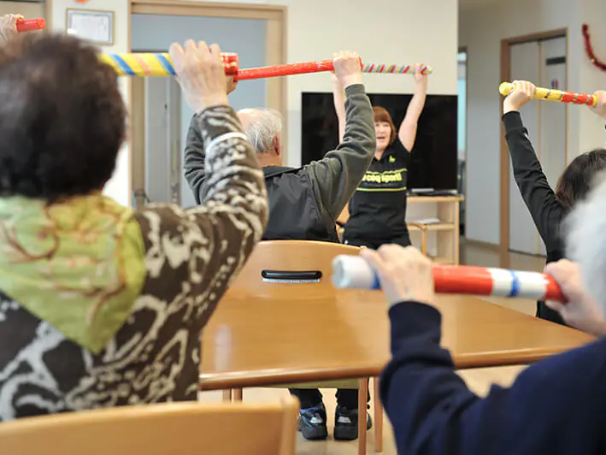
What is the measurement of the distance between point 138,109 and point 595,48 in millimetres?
4642

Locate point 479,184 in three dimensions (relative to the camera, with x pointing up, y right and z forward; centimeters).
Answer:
(50, 203, 890)

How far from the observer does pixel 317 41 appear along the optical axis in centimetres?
615

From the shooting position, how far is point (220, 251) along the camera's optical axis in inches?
41.5

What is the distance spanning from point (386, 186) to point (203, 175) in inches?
62.3

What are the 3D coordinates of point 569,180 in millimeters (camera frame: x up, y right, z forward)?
(129, 740, 2142)

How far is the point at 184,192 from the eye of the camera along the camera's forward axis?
8.66 meters

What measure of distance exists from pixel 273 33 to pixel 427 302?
5.44m

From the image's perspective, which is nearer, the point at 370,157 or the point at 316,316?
the point at 316,316

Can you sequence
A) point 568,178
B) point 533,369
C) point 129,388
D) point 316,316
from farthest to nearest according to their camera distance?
point 568,178 → point 316,316 → point 129,388 → point 533,369

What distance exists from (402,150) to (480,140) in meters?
5.01

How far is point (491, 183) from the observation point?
8.65 m

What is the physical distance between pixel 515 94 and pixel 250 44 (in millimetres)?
5885

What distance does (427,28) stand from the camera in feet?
20.9

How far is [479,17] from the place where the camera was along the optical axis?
8.60m

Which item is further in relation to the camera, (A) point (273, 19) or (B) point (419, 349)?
(A) point (273, 19)

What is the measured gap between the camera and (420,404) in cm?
92

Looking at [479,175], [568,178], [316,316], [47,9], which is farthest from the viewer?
[479,175]

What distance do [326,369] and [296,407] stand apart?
1.18 ft

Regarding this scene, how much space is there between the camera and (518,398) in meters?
0.81

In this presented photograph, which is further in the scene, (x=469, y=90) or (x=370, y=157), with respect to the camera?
(x=469, y=90)

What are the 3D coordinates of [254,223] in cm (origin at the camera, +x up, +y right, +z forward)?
(1, -7, 112)

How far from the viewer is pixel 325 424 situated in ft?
10.1
